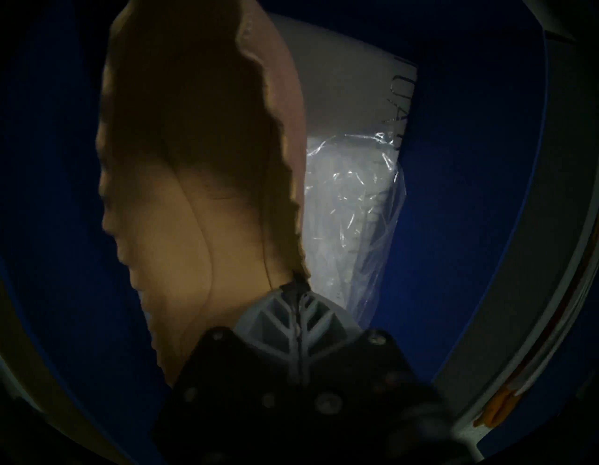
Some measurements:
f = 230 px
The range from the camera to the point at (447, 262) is 100 millimeters.
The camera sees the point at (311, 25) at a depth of 95 millimeters.
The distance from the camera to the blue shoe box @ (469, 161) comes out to 87 millimeters.
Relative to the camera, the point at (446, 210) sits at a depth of 99 millimeters.
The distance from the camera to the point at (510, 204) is 73 millimeters.
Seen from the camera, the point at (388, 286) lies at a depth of 136 millimeters.
